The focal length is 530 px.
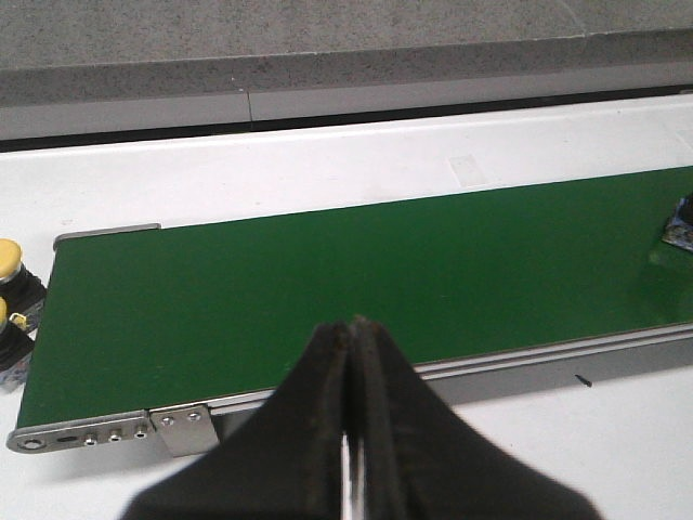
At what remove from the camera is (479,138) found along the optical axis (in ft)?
2.017

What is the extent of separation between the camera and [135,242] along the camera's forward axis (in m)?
0.409

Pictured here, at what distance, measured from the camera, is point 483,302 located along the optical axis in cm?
37.9

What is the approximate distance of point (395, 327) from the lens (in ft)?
1.194

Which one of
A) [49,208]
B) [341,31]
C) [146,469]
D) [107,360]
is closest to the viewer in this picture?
[107,360]

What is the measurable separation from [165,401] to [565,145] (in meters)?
0.501

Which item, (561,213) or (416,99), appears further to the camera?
(416,99)

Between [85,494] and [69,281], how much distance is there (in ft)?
0.473

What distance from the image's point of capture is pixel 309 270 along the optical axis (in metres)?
0.395

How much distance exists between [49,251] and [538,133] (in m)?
0.530

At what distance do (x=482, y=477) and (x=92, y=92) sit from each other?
579mm

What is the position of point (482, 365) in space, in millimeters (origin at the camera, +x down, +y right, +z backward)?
(87, 91, -358)

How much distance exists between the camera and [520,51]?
1.913 feet

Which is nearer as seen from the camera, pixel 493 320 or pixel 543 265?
pixel 493 320

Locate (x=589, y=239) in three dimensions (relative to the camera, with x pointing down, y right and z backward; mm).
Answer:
(3, 191, -420)

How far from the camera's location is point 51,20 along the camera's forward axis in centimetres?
57.2

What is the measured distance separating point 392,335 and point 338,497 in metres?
0.289

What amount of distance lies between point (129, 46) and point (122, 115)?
73 mm

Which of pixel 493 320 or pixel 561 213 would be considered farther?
pixel 561 213

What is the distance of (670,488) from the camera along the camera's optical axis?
36.4 cm

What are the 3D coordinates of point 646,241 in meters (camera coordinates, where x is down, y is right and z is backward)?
(0.004, 0.235, -0.420)

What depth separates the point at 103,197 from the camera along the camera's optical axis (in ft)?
1.757

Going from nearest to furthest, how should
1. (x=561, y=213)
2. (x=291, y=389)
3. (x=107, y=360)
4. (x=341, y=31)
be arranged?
(x=291, y=389) → (x=107, y=360) → (x=561, y=213) → (x=341, y=31)
